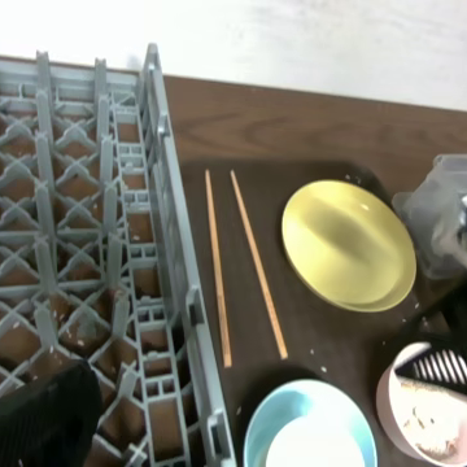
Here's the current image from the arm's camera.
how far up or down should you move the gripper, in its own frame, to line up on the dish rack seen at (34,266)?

Go 4.7in down.

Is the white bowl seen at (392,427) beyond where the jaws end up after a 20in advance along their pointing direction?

no

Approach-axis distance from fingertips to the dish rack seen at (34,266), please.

About 10.0in along the axis.

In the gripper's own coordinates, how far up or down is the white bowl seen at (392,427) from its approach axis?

It's 10.9in down.

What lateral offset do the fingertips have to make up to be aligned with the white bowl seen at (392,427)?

From here, 3.9in to the right.

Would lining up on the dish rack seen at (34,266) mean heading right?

no

